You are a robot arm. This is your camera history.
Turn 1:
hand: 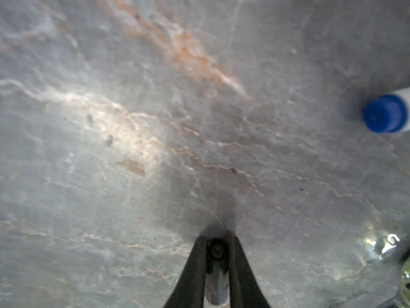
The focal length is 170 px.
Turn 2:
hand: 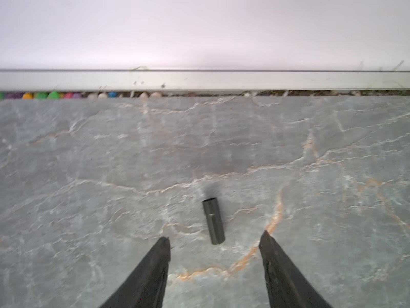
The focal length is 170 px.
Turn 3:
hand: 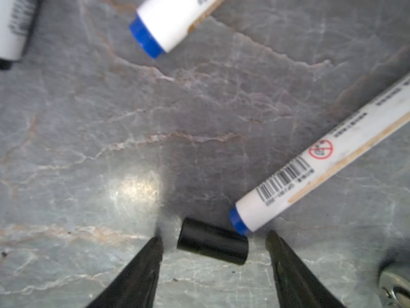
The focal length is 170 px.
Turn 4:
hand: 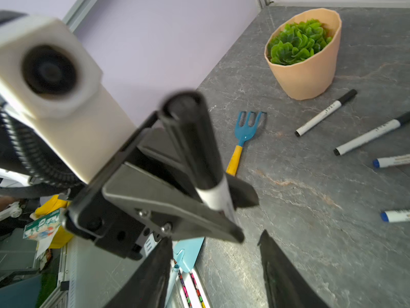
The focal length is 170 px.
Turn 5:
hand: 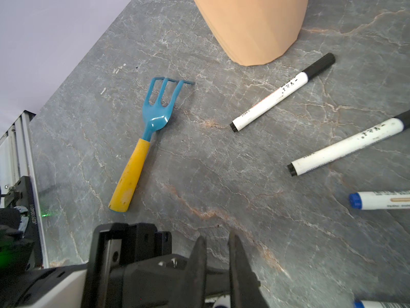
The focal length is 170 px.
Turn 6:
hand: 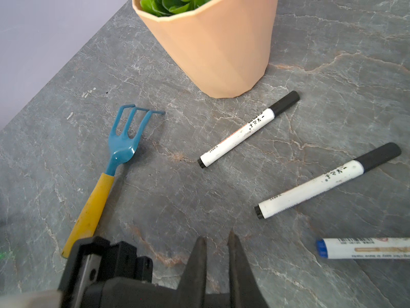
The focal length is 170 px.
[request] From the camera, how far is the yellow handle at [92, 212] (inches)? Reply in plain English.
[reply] The camera is 9.3 inches from the yellow handle at [92, 212].
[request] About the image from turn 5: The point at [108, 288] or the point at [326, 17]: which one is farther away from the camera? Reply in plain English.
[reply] Farther: the point at [326, 17]
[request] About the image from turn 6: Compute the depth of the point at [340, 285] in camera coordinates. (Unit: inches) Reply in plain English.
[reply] The camera is 5.4 inches from the point at [340, 285].
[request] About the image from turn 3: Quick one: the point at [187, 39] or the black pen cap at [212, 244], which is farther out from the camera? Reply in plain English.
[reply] The black pen cap at [212, 244].
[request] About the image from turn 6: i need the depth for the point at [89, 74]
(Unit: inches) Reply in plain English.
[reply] Around 15.1 inches.
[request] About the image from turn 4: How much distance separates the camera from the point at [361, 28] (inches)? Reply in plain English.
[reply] It's roughly 14.7 inches from the lens.
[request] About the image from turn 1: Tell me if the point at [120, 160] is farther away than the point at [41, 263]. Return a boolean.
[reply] False
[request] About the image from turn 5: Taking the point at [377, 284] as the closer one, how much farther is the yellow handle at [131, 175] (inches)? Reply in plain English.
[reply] The yellow handle at [131, 175] is 4.8 inches farther back.
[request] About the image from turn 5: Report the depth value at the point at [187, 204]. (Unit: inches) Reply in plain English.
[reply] Roughly 8.9 inches.
